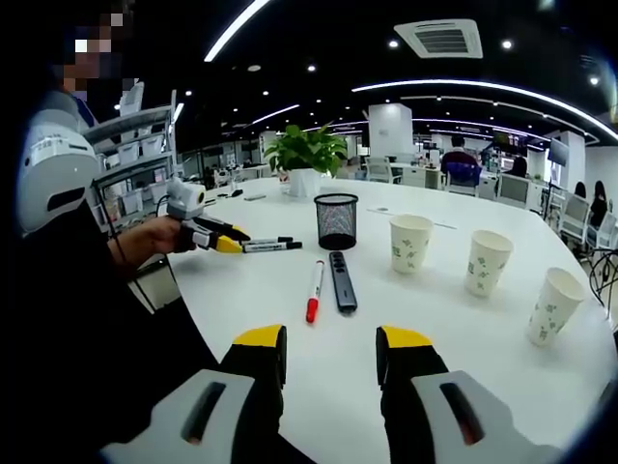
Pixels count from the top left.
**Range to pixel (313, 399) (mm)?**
138

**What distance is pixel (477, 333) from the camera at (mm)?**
176

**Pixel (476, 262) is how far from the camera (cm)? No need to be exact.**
23

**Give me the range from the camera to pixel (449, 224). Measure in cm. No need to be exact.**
51

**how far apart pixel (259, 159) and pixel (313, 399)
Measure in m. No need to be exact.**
6.42

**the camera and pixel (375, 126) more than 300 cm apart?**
yes

